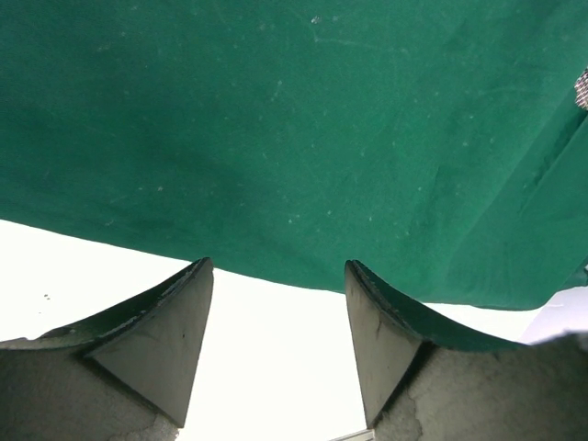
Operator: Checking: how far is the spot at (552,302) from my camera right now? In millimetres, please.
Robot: Looks like 826 mm.
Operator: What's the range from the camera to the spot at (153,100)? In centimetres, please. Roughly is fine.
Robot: 17 cm from the camera.
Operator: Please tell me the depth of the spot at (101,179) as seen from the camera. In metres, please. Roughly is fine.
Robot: 0.18 m.
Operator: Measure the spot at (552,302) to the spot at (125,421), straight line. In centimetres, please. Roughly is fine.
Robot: I'd say 100 cm.
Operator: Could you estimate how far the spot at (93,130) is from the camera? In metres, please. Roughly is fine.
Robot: 0.16 m or so.
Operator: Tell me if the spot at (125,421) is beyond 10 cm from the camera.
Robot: No.
